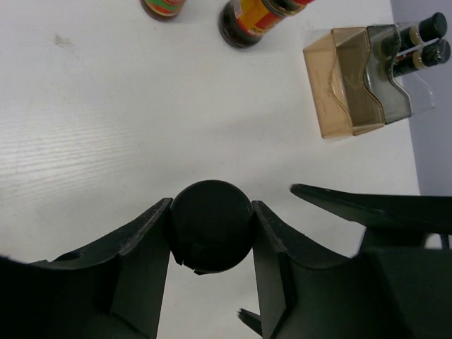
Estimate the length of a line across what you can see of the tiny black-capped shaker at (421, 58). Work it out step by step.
True size ≈ 3.5 cm
Endpoints: (417, 49), (425, 68)
Apparent size = √((425 - 417)² + (68 - 49)²) = 21 px
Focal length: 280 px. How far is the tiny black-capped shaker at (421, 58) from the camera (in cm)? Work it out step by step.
Distance from the camera = focal length × true size / apparent size = 280 × 3.5 / 21 = 46.7 cm
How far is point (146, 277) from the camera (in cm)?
9.6
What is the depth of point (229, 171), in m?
0.386
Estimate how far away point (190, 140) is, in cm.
36.0
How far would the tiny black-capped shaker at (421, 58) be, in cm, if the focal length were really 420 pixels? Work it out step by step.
Distance from the camera = focal length × true size / apparent size = 420 × 3.5 / 21 = 70.0 cm
